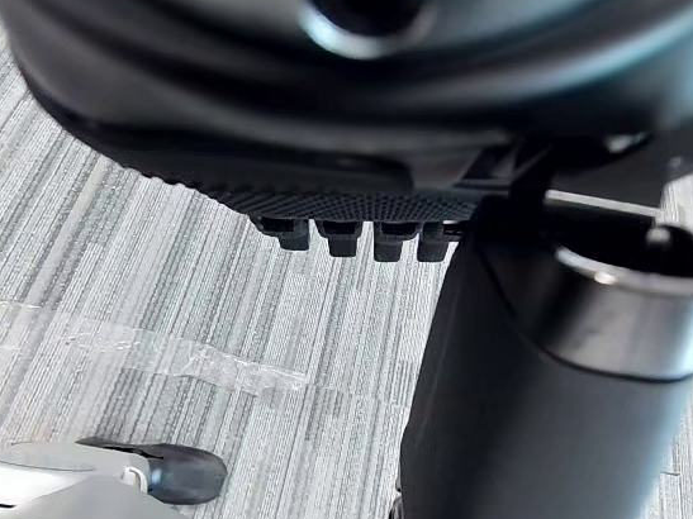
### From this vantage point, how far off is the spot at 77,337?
about 537 mm

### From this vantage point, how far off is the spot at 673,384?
about 38 mm

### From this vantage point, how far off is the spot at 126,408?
about 521 mm

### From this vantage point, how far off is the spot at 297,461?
about 550 mm

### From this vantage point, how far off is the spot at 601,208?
about 46 mm

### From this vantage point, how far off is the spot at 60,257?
about 570 mm

